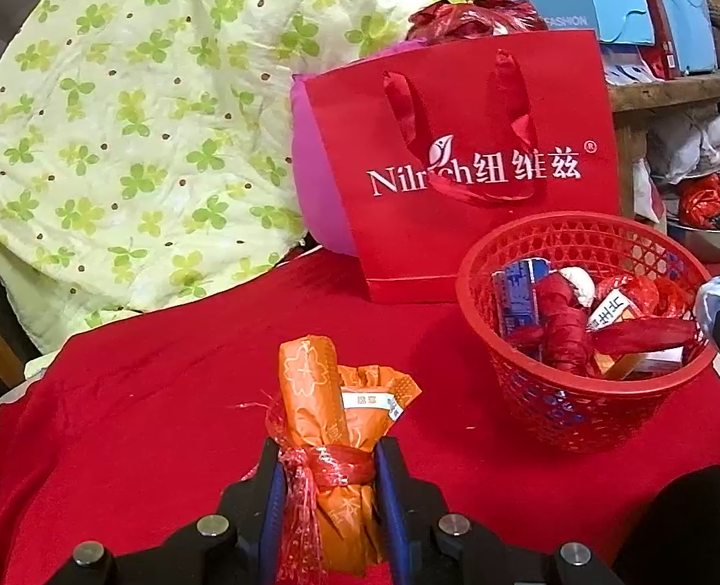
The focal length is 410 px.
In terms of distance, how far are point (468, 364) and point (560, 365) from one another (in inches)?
6.98

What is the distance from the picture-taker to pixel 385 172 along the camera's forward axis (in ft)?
1.62

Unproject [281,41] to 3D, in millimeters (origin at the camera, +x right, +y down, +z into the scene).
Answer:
(-152, -544, 743)

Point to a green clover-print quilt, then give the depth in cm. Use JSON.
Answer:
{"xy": [139, 109], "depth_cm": 92.1}

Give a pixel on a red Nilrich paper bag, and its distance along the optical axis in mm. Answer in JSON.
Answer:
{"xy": [465, 168], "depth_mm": 456}

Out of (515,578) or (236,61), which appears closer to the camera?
(515,578)

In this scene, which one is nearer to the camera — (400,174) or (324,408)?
(324,408)

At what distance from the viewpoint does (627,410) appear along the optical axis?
0.24 metres

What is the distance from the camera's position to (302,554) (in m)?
0.09

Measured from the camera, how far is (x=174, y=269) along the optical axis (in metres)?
0.93

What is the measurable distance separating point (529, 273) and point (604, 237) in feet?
0.43

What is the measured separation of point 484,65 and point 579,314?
275 millimetres

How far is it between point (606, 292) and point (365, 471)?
366mm

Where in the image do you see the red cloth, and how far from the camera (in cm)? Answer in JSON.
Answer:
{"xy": [166, 420], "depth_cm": 53.7}

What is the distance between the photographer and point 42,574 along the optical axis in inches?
12.67

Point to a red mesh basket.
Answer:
[538,394]

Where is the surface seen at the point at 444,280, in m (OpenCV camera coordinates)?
(0.113, -0.017, 0.539)

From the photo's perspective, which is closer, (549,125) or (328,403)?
(328,403)

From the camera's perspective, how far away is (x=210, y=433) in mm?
484

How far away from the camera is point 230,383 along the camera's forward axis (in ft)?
1.84

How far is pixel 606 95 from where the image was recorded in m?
0.34
